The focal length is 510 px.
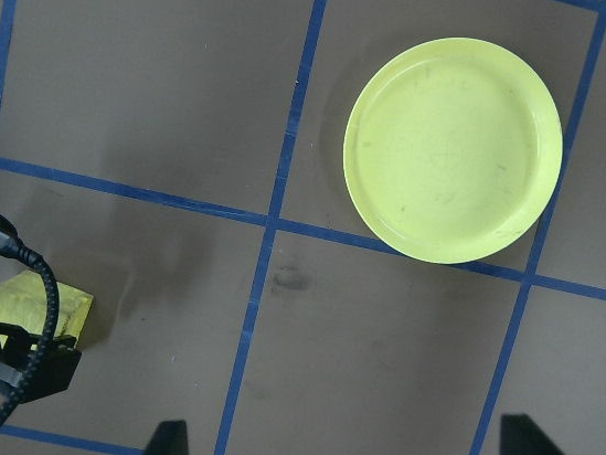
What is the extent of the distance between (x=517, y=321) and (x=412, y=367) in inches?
4.16

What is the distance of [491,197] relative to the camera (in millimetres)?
449

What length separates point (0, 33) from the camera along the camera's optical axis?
417 millimetres

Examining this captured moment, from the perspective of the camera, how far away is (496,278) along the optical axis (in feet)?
1.523

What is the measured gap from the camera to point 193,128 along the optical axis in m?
0.434

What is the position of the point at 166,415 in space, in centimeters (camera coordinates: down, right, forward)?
(17.4, -12.7, 46.9)

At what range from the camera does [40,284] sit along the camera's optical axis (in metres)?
0.427

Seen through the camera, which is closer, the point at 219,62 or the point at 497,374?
the point at 219,62

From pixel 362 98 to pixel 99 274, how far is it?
0.273 metres

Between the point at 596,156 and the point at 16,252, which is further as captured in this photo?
the point at 596,156

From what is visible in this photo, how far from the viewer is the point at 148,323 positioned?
17.96 inches

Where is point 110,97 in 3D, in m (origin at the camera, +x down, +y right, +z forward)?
(-0.108, -0.160, 0.428)

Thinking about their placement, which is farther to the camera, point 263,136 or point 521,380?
point 521,380

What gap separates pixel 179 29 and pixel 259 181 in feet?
0.460

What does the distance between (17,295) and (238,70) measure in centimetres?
25.2

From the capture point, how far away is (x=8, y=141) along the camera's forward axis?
1.407 feet

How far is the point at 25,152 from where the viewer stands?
43.1 centimetres

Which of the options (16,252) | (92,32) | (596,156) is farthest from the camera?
(596,156)

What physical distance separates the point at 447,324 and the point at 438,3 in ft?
0.915

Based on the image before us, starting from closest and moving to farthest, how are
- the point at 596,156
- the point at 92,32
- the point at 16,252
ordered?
the point at 16,252
the point at 92,32
the point at 596,156

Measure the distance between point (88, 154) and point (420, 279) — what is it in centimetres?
30.9

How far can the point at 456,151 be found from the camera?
17.43 inches

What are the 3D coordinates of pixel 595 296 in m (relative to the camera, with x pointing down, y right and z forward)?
(0.064, 0.271, 0.471)
